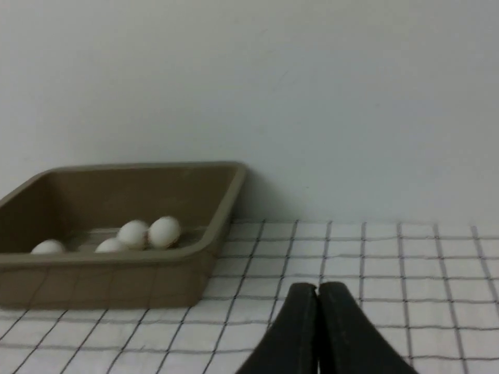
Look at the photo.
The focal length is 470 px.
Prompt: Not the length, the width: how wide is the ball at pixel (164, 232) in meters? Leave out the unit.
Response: 0.045

